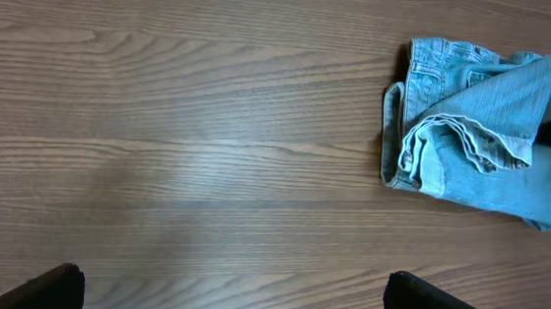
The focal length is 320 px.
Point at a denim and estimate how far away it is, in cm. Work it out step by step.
Location: (466, 109)
Edge pixels: (461, 203), (485, 49)
Size in pixels = sqrt((485 - 461)**2 + (203 - 49)**2) = 156 px
Physical size ~ 20.2 cm
Depth = focal length * physical size / size in pixels = 320 * 20.2 / 156 = 41.4 cm
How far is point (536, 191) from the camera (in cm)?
41.3
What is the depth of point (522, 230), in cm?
46.7
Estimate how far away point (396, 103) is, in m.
0.420
